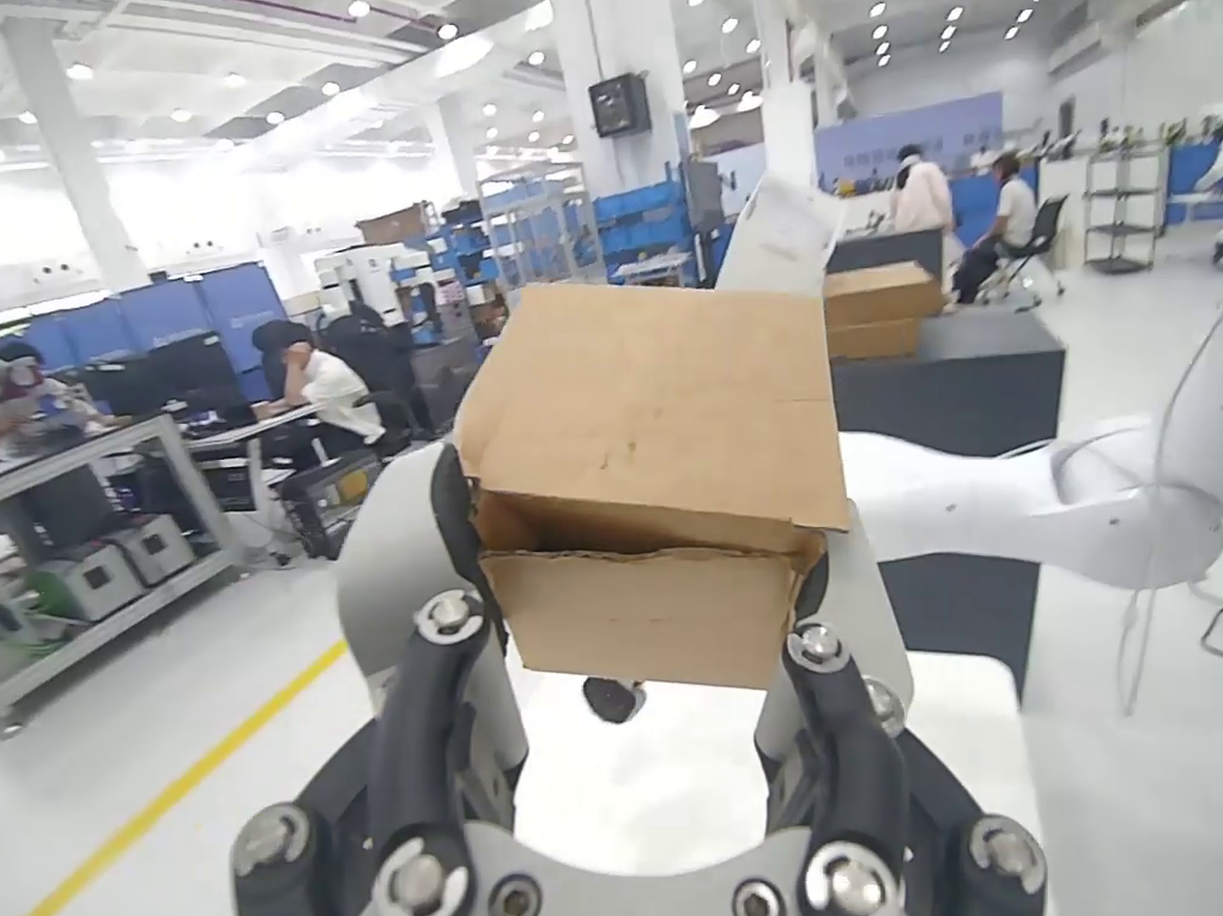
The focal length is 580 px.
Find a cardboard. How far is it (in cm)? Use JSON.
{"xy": [652, 456], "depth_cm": 11.6}
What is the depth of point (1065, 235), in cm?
540.8
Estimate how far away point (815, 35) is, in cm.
702.4
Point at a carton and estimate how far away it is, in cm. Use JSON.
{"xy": [876, 311], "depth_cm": 113.5}
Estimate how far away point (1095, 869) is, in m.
1.035
